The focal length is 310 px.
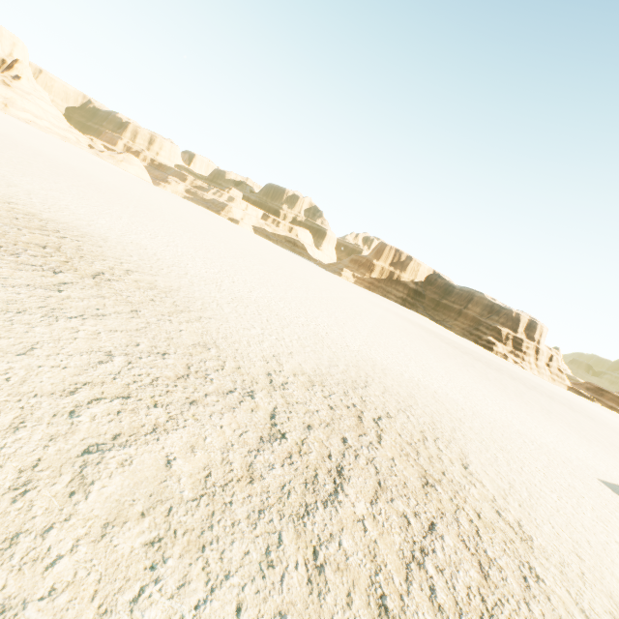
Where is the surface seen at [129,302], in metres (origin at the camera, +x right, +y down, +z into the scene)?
(-2.95, -0.12, 5.06)

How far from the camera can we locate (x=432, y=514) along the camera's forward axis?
11.4 ft

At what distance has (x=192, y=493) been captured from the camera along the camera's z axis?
232 centimetres

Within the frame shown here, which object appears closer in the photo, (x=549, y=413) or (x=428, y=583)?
(x=428, y=583)

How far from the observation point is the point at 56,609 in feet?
4.69

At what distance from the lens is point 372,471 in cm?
371

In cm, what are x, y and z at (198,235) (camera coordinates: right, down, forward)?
(-715, -478, 1998)

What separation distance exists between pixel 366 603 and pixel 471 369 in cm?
2068

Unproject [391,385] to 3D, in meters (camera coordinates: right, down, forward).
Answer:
(2.03, 1.88, 7.68)

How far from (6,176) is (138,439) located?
475 inches

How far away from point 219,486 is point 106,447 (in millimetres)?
904

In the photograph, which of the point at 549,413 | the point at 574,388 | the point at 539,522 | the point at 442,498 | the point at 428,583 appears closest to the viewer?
the point at 428,583

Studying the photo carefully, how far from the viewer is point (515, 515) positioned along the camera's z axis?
433cm

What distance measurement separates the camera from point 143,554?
70.8 inches

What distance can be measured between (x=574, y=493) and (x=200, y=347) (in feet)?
26.2

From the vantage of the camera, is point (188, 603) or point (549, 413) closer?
point (188, 603)

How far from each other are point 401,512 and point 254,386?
2307 millimetres

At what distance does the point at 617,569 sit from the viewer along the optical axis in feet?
13.9

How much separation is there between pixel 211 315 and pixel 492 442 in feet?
22.7

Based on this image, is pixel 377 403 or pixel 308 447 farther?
pixel 377 403

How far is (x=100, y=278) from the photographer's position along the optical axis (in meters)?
5.46

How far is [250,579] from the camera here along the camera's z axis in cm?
194

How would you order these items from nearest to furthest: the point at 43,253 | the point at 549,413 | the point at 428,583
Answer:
the point at 428,583 < the point at 43,253 < the point at 549,413
